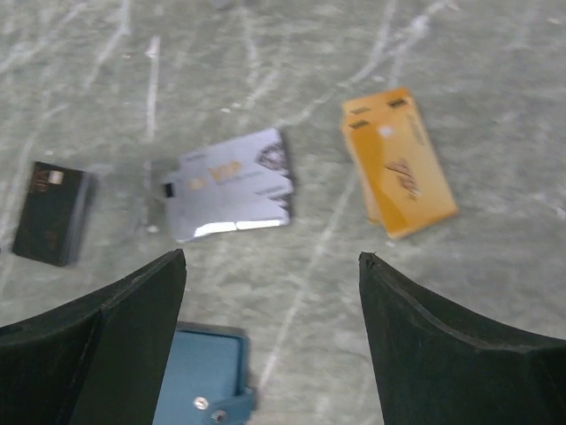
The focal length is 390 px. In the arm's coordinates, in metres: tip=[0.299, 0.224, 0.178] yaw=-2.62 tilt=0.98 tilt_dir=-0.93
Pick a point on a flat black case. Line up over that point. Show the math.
Flat black case: at (52, 212)
Where the gripper would land: (314, 252)
Offset right in the picture: about -0.230 m
Offset up in the picture: about 0.034 m
Picture right, in the arm's axes = (cos(yaw), sin(yaw)) = (cos(-2.62), sin(-2.62)) = (-0.867, -0.498)
Picture up, in the arm's axes = (-sin(yaw), cos(yaw)) = (0.498, -0.867)
Move = offset right * picture right + offset up * picture up = -0.230 * (-0.867, -0.498) + 0.034 * (0.498, -0.867) = (0.216, 0.085) m
Target = tip + move = (0.299, 0.224) + (0.216, 0.085) = (0.515, 0.309) m
Length of the move = sqrt(0.216^2 + 0.085^2) = 0.232 m
Lined up before moving (within 0.02 m)? 0.232 >= 0.02, so no
